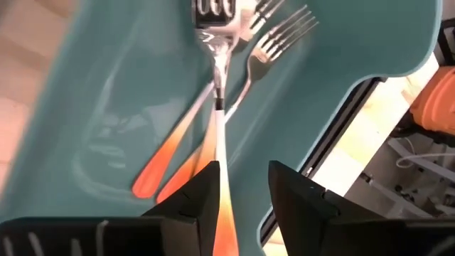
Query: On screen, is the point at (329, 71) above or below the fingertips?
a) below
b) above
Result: b
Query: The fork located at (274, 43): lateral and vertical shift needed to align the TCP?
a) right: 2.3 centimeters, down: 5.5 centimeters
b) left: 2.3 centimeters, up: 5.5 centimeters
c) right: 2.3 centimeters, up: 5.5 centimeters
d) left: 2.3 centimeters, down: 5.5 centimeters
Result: c
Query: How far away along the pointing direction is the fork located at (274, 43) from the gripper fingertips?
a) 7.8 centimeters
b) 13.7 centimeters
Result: a
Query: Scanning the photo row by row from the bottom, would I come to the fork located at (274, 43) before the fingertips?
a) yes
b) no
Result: b
